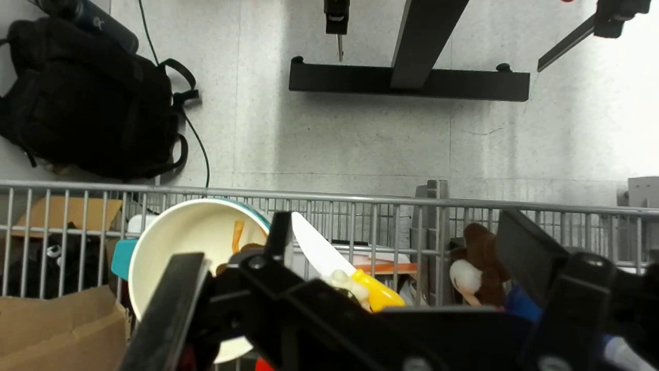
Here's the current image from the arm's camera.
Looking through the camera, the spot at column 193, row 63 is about 114.7 cm away.
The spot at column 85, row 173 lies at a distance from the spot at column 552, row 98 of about 125.8 cm.
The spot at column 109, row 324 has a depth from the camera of 34.2 cm.
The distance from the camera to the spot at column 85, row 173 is 98.3 cm.
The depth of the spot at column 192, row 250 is 35.6 cm.
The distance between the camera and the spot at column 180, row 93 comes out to 110.0 cm.
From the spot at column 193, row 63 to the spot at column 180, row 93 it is 11.6 cm.
